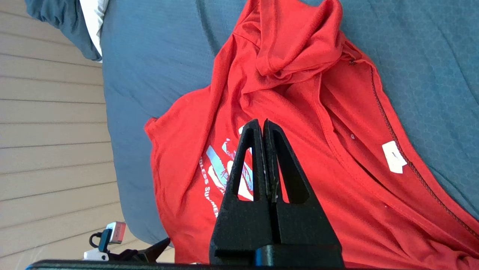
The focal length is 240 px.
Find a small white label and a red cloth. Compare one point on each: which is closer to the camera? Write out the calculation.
Small white label: pixel (396, 161), depth ≈ 23.8 cm
Red cloth: pixel (295, 77), depth ≈ 29.3 cm
Compare the depths: 23.8 < 29.3
Closer: small white label
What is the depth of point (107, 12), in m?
0.794
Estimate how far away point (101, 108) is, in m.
1.529
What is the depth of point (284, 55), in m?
0.272
